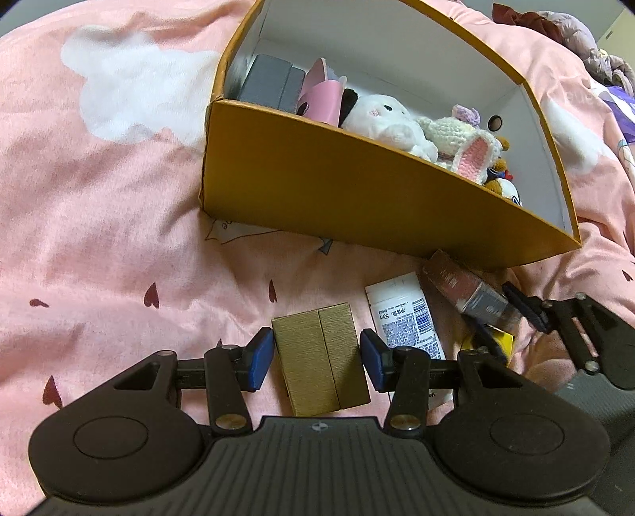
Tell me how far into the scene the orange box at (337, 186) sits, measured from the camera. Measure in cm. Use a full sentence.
The camera is separated from the orange box at (337, 186) by 14.6 cm.

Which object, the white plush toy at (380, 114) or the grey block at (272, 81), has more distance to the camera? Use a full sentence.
Comparing the white plush toy at (380, 114) with the grey block at (272, 81), the object at greater depth is the white plush toy.

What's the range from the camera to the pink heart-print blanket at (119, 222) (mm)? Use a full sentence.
The distance from the camera to the pink heart-print blanket at (119, 222) is 122 mm.

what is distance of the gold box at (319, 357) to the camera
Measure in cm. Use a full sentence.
In camera coordinates, the gold box at (319, 357) has a depth of 14.3 cm.

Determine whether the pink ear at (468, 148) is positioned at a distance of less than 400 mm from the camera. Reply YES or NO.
YES

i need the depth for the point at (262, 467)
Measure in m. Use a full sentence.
The range from the camera to the point at (262, 467) is 0.047 m.

